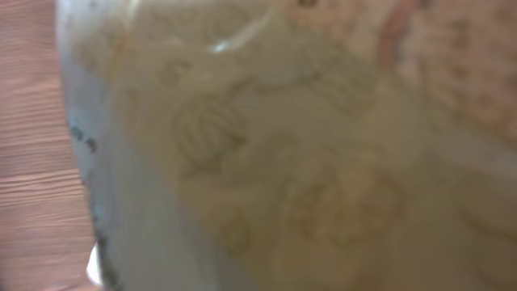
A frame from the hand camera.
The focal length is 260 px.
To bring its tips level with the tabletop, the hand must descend 25.6 centimetres.
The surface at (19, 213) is 0.0 centimetres above the tabletop.
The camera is 34.6 centimetres above the tabletop.
